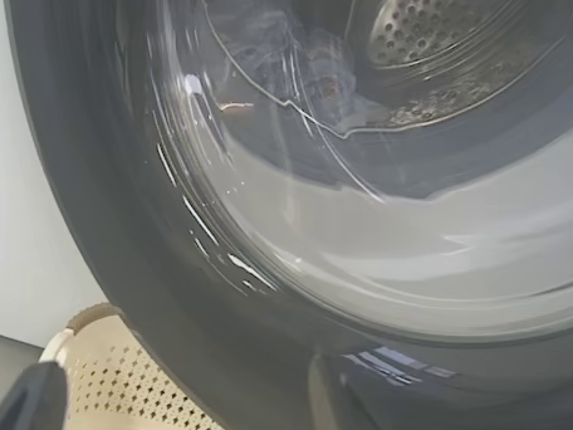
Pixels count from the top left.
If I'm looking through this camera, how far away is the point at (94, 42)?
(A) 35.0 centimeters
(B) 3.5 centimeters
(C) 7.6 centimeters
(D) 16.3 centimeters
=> (A)
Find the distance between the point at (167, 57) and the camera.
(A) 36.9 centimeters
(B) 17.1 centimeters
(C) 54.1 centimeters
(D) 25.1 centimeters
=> (A)
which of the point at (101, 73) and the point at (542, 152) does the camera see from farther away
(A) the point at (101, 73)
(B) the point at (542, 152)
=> (B)
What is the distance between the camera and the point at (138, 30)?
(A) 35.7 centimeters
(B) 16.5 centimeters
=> (A)
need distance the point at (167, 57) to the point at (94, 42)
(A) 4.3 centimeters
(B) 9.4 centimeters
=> (A)
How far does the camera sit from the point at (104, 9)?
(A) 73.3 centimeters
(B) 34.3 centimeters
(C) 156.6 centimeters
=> (B)
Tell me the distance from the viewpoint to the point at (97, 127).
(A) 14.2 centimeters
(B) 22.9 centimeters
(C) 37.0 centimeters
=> (C)
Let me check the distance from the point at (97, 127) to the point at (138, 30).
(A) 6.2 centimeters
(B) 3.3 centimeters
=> (A)
